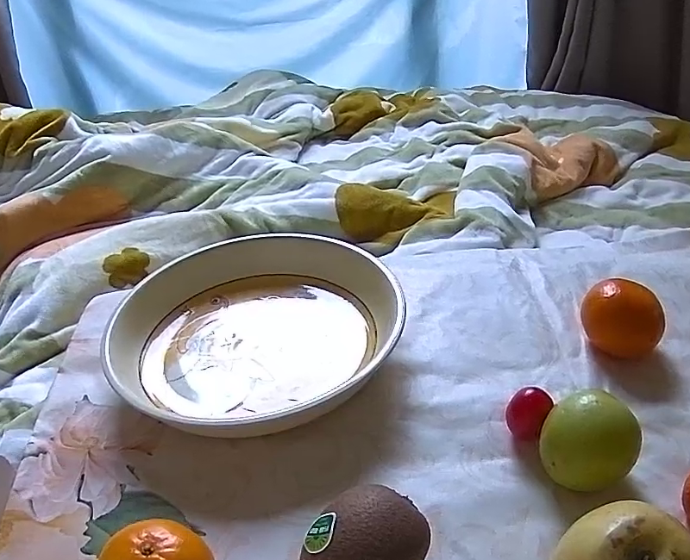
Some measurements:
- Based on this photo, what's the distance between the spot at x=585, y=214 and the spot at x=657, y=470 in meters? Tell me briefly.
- The distance is about 0.684 meters.
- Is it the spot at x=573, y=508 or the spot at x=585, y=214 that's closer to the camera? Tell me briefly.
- The spot at x=573, y=508 is closer to the camera.
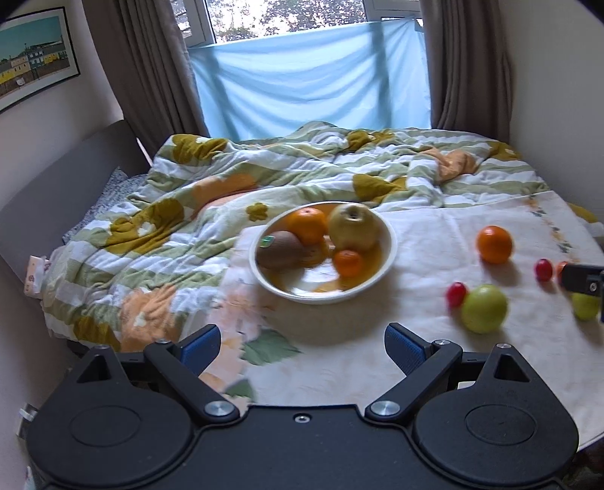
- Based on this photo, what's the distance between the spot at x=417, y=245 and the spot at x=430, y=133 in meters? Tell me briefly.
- The distance is about 1.037 meters.
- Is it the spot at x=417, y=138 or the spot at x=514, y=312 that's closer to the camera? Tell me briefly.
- The spot at x=514, y=312 is closer to the camera.
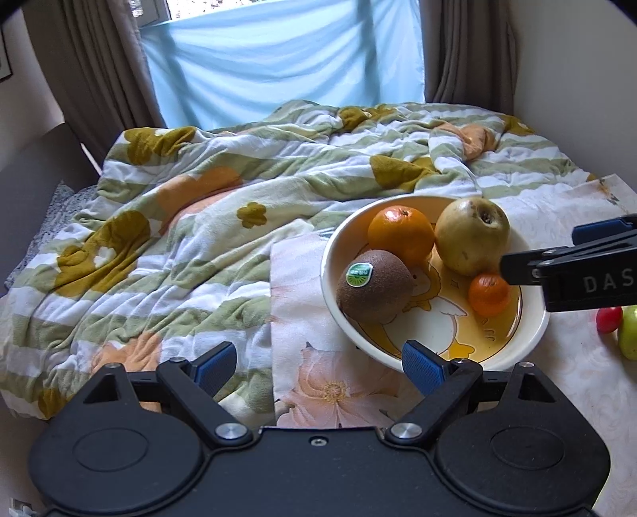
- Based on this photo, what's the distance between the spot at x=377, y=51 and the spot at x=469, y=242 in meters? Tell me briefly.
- The distance is about 1.366 meters.
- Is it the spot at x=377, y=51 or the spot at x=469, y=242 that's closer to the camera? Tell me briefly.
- The spot at x=469, y=242 is closer to the camera.
